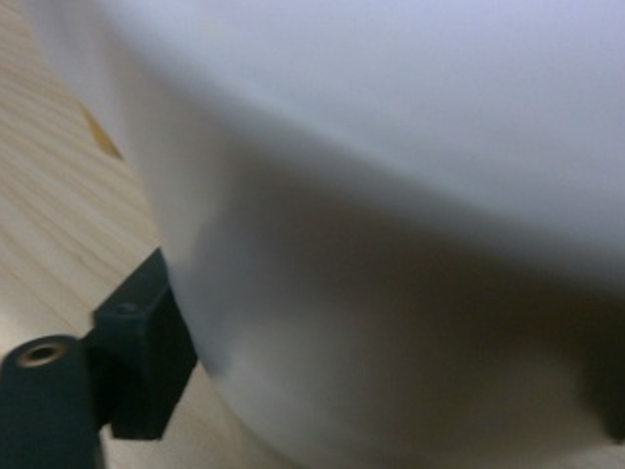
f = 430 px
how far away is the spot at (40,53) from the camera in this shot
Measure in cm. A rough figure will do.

22cm

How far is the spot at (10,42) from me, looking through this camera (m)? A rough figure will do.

0.23m

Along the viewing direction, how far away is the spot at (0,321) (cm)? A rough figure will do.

14cm

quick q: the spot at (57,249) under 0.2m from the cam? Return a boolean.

true

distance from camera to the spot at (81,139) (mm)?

190mm

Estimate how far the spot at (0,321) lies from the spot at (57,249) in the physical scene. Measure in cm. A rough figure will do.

3cm

